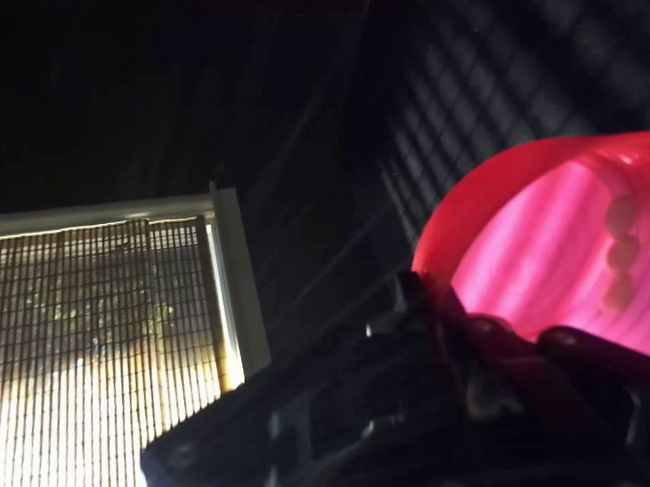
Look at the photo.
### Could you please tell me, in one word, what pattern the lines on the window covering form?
Grid

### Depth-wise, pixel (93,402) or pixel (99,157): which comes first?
pixel (93,402)

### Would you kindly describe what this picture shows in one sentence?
A tilted view of a dim room shows a bright window with a woven-looking shade on the left, dark gripper parts at the bottom, and a rounded red and pink object on the right.

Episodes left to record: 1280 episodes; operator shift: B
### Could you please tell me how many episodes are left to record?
1280 episodes

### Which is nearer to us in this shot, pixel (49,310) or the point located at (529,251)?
the point located at (529,251)

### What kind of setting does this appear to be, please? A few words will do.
A dim indoor room

